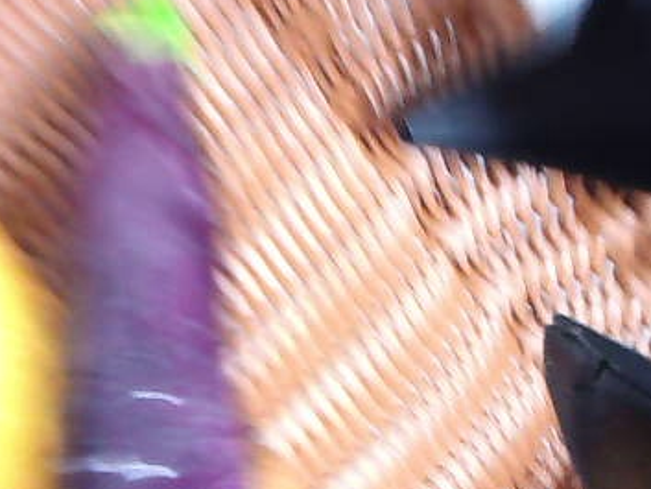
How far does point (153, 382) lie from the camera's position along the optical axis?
195 millimetres

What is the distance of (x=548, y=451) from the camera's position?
0.828 ft

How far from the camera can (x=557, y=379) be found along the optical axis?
4.32 inches

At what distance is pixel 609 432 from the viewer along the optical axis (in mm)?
98

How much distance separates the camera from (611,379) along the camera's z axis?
9.6cm

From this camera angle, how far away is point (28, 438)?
0.18 metres
